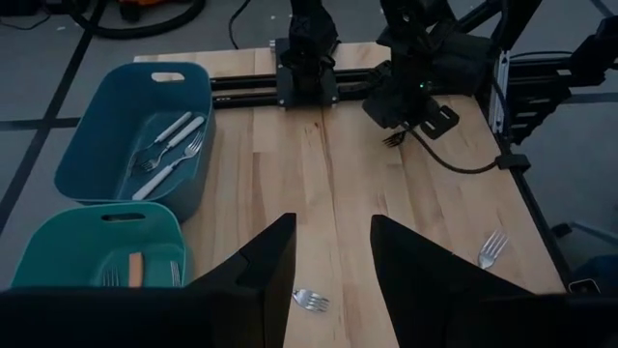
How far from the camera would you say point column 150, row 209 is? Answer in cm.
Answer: 41.9 centimetres
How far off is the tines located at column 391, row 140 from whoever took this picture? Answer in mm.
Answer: 609 millimetres
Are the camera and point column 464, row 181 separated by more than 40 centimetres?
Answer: Yes
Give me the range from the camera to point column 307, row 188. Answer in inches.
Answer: 22.0 inches
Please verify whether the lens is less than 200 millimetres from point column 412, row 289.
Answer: Yes
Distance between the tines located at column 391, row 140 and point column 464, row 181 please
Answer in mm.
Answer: 152 millimetres
